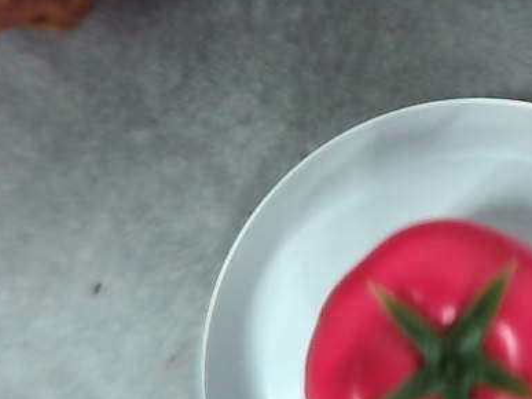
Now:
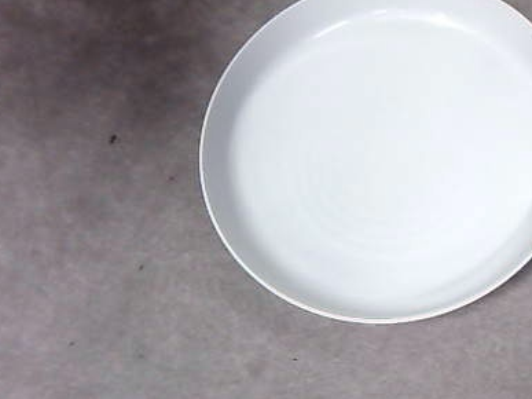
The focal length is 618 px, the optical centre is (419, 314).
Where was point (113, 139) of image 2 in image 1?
[96, 291]
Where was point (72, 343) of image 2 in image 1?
out of view
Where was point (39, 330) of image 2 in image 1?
out of view
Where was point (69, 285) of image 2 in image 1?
out of view
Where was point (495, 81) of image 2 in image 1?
out of view
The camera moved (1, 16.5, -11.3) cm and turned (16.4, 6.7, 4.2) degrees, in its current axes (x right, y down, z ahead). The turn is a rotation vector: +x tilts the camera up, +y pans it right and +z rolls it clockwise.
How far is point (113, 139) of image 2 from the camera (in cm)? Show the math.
In image 1: (96, 291)
Lens distortion: small
With the camera's turn undone = (96, 291) rotated by (-16.4, -6.7, -4.2) degrees = (-12, 506)
Disparity in y = 506 - 139 = 367 px
Pixels from centre = 506 - 314 = 192 px
Depth = (focal length * move down - pixels from centre * move ahead) / disparity = (618 * 16.5 - 192 * (-11.3)) / 367 = (10197 - (-2169.6)) / 367 = 12366.6 / 367 = 33.7 cm
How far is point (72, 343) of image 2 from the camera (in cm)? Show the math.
In image 1: out of view, so can't triangulate
Depth: about 31.1 cm
